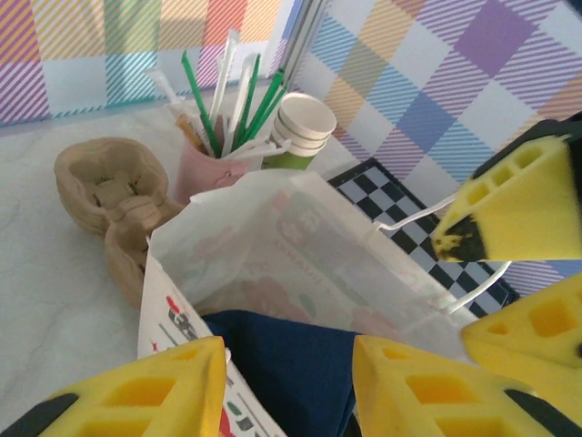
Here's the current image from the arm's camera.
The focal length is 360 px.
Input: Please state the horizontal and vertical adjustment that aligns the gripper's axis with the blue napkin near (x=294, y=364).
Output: 5 millimetres right and 116 millimetres down
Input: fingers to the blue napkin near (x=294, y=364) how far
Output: 154 millimetres
